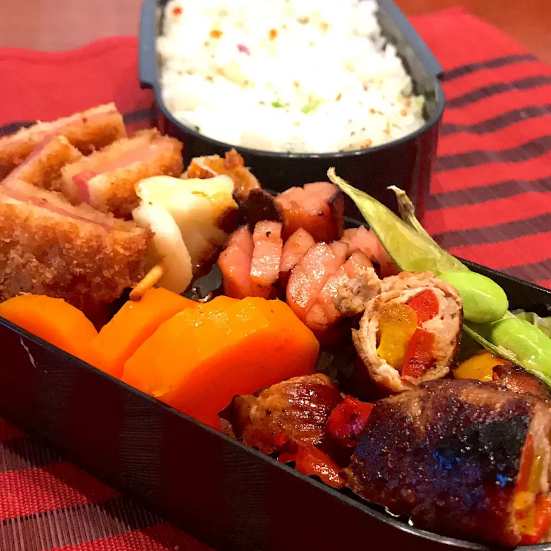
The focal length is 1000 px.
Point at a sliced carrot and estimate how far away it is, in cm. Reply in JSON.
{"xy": [221, 354], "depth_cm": 22.9}
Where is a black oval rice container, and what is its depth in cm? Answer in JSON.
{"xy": [311, 168], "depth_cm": 30.6}
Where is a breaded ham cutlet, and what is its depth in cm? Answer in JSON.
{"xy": [121, 171], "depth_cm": 27.6}
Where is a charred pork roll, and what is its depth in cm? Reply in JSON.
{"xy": [460, 461], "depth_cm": 19.8}
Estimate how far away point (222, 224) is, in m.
0.27
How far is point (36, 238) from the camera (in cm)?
24.9
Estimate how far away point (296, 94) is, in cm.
38.7
